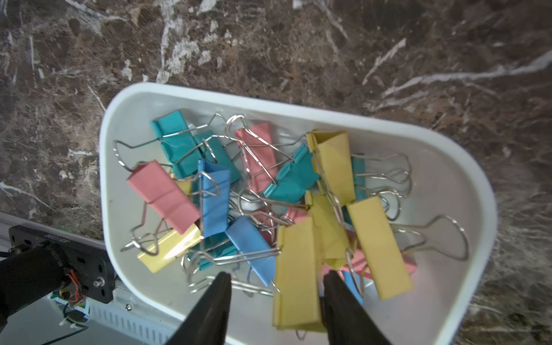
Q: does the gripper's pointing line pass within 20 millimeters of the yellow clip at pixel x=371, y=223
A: Nope
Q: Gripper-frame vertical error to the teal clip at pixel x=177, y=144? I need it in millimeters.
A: Shift 34 millimeters up.
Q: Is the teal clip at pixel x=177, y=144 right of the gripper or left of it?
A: Left!
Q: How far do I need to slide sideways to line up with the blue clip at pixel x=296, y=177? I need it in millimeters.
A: 17 millimeters to the right.
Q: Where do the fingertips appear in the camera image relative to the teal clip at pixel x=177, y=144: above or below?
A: The fingertips appear below the teal clip at pixel x=177, y=144 in the camera image.
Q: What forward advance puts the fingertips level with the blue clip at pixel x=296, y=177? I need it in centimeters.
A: Looks like 7 centimeters.
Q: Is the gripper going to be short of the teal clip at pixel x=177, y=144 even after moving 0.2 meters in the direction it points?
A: Nope
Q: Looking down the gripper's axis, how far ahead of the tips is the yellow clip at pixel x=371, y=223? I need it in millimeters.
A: The yellow clip at pixel x=371, y=223: 21 millimeters.
